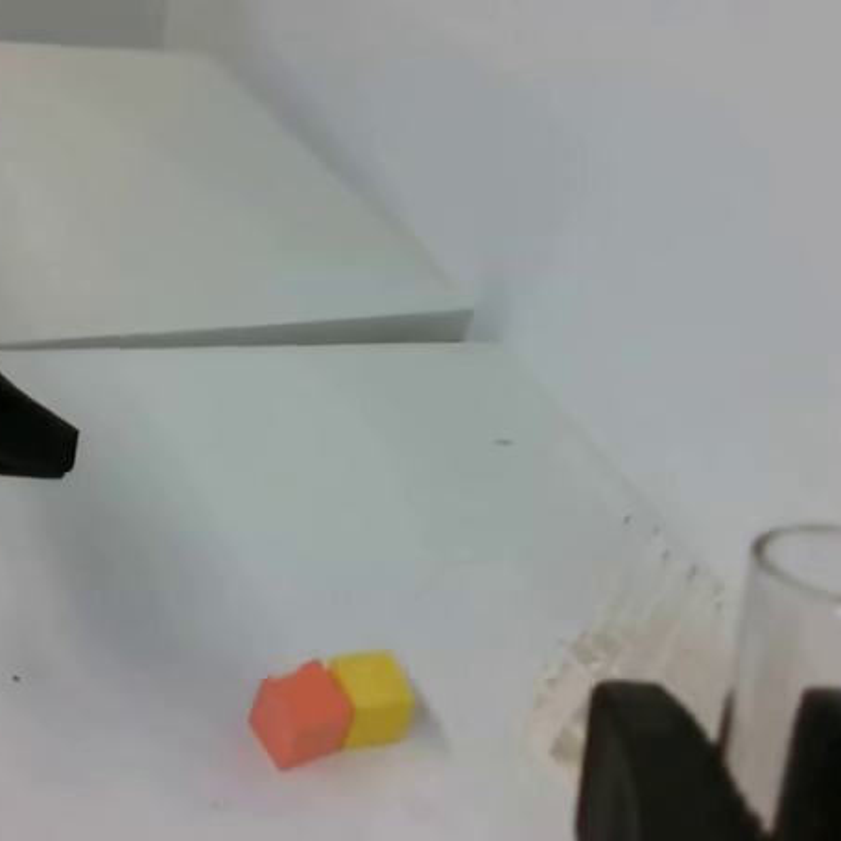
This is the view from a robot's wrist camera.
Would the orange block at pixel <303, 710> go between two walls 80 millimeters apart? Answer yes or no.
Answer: yes
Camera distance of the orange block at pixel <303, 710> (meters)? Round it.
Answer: 0.57 meters
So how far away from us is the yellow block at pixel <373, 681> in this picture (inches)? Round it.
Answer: 23 inches
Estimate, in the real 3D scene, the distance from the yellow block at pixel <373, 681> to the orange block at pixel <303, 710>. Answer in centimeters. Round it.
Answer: 5 centimeters
